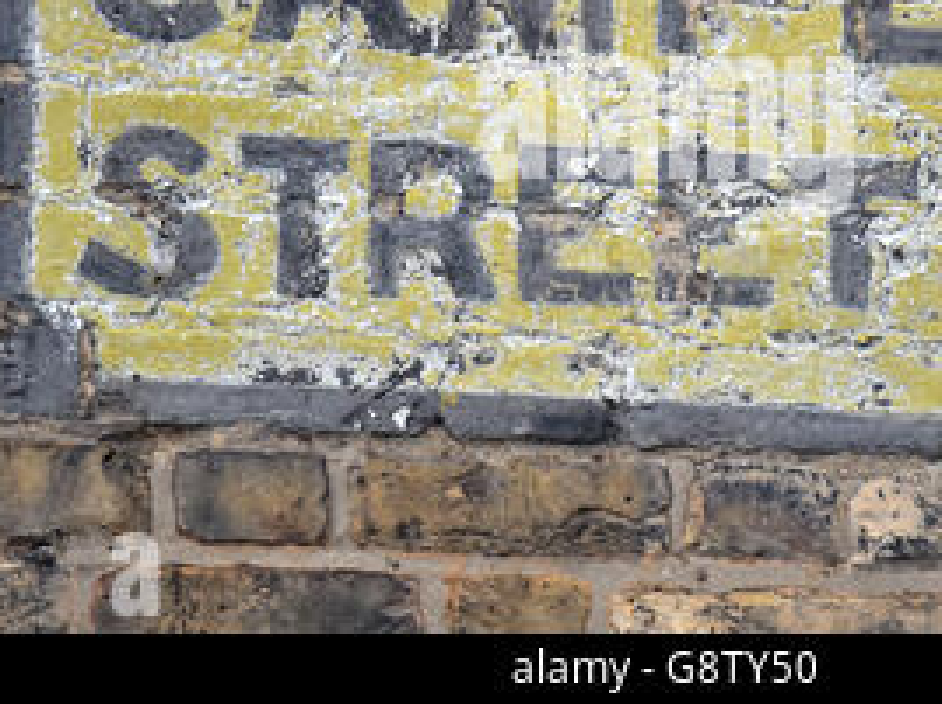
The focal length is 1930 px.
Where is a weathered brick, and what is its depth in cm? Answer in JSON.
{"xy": [786, 614], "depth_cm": 130.8}
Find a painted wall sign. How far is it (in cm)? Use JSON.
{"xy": [702, 103], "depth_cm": 129.1}
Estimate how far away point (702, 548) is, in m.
1.306
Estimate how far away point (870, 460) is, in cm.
129.9
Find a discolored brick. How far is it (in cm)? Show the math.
Pixel: (513, 506)
Edges: (358, 502), (667, 506)
Size in pixels = √((667 − 358)² + (506 − 502)²) = 309 px
Physical size ≈ 20.9 cm
Distance = focal length × physical size / size in pixels = 1930 × 20.9 / 309 = 130.5 cm
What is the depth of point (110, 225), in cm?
129.7
